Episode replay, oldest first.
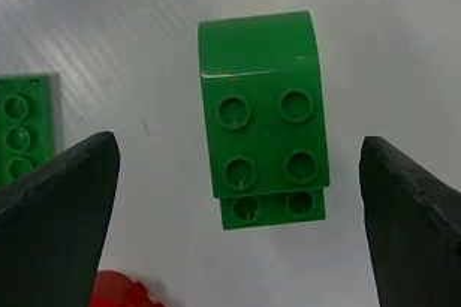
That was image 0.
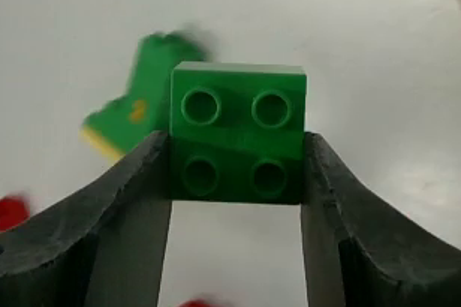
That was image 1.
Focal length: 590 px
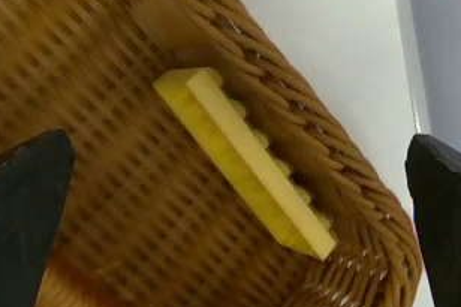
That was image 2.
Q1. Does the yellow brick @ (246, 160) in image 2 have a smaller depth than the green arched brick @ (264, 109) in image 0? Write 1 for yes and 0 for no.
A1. 0

